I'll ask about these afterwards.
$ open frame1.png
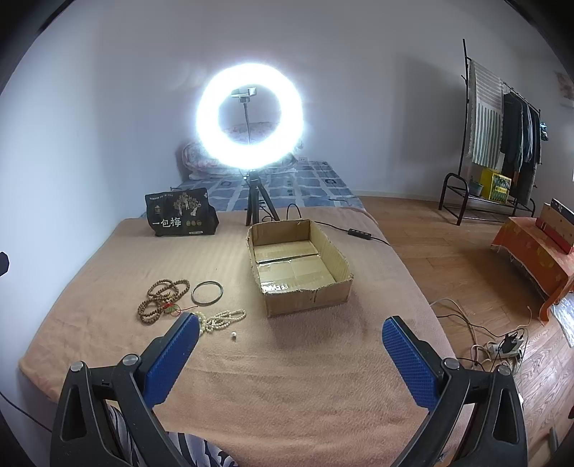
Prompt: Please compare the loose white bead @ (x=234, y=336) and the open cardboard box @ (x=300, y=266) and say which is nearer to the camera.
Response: The loose white bead.

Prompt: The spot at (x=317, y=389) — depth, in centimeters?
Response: Approximately 26.8 cm.

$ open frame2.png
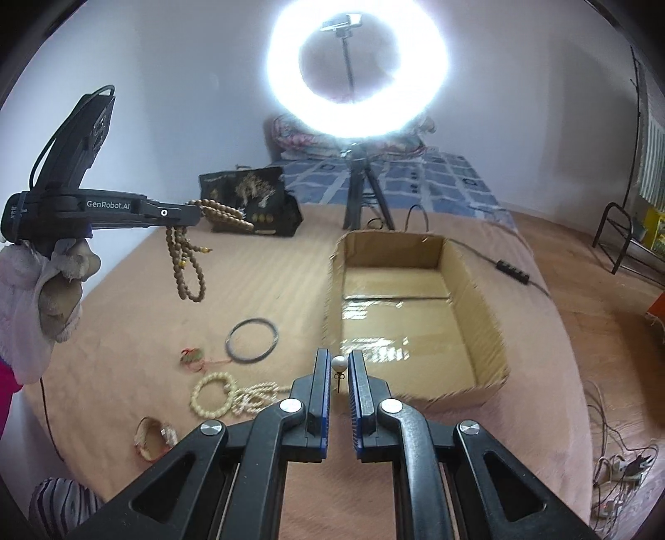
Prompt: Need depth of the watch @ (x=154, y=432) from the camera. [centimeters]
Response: Approximately 20.7 cm.

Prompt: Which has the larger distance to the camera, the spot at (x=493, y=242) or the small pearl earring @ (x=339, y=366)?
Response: The spot at (x=493, y=242).

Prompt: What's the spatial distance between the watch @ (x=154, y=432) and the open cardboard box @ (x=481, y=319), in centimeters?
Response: Approximately 40.1 cm.

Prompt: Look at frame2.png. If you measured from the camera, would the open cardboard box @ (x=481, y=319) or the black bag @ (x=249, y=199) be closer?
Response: The open cardboard box.

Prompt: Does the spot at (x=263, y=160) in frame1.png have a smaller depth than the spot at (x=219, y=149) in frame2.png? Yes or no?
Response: Yes.

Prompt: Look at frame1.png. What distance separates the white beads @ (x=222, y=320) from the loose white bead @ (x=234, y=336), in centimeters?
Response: Approximately 4.4 cm.

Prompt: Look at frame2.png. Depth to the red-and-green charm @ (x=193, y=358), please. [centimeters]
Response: Approximately 28.9 cm.

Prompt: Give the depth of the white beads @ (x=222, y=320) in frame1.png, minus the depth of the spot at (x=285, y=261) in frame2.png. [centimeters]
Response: -7.0 cm.

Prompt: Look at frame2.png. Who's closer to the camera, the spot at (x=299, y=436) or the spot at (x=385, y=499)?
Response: The spot at (x=299, y=436).

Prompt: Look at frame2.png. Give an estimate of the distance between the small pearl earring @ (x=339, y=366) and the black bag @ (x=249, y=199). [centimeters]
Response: Approximately 46.3 cm.

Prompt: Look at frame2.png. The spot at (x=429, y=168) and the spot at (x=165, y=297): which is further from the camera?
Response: The spot at (x=429, y=168).

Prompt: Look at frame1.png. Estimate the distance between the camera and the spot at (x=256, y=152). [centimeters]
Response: Approximately 51.3 cm.

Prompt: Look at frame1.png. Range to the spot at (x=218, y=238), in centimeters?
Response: Approximately 62.9 cm.

